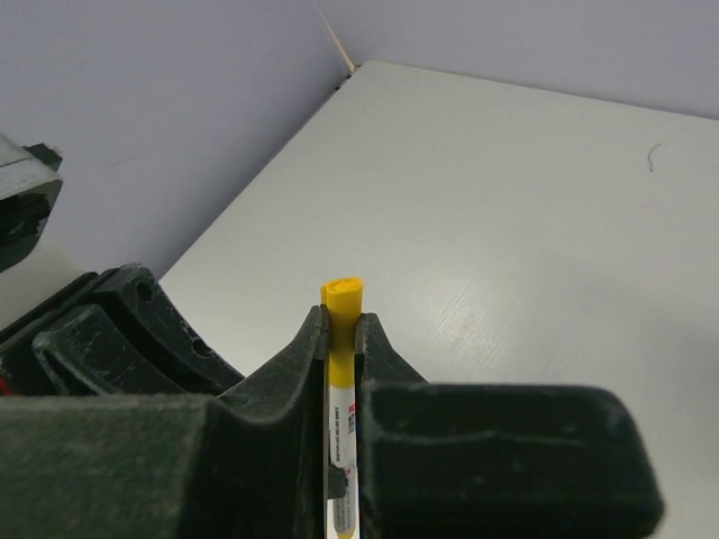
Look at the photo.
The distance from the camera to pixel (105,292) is 16 cm.
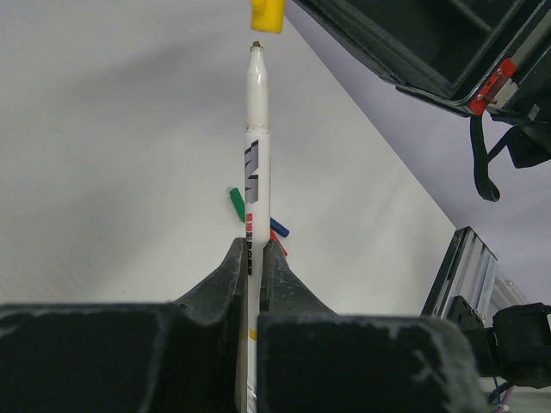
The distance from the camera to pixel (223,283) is 10 cm.
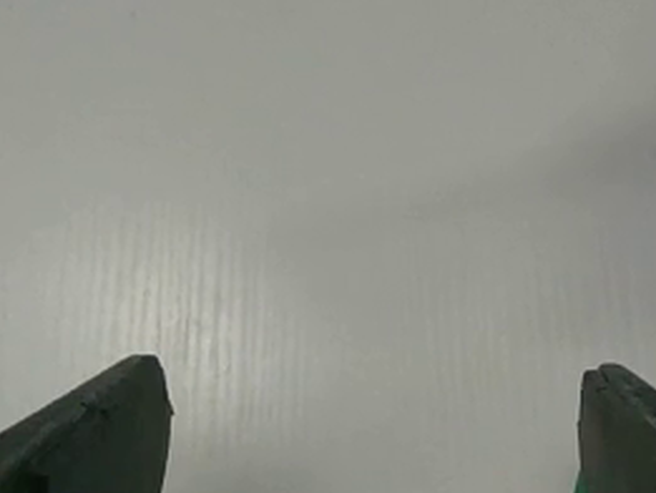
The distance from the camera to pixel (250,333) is 33 cm.
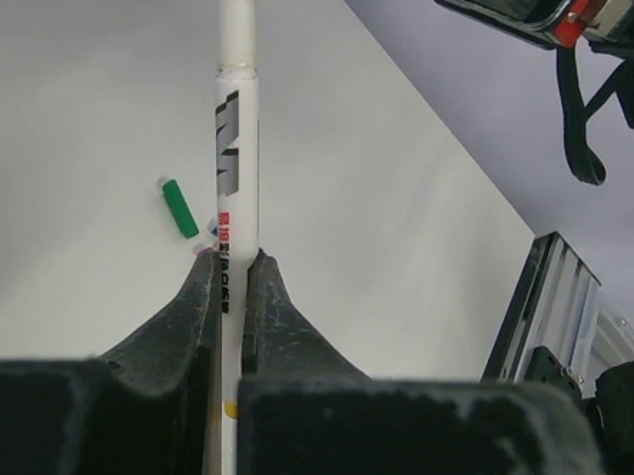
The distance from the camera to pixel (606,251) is 73 cm.
